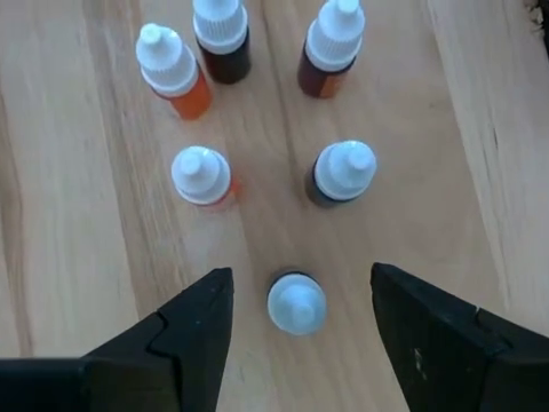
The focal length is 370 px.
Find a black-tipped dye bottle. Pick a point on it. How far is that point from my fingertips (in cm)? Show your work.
Where the fingertips would meet: at (300, 274), depth: about 11.0 cm
Black-tipped dye bottle: at (231, 33), depth: about 11.5 cm
Forward = object depth - fingertip depth = 11.5 - 11.0 = 0.5 cm
Right of the fingertips: about -2.1 cm
Down from the fingertips: about -7.4 cm
Straight-line distance = sqrt(forward^2 + right^2 + down^2) = sqrt(0.5^2 + (-2.1)^2 + (-7.4)^2) = 7.7 cm
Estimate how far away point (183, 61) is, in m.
0.109
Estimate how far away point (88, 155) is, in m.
0.142
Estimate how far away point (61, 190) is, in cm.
14.0
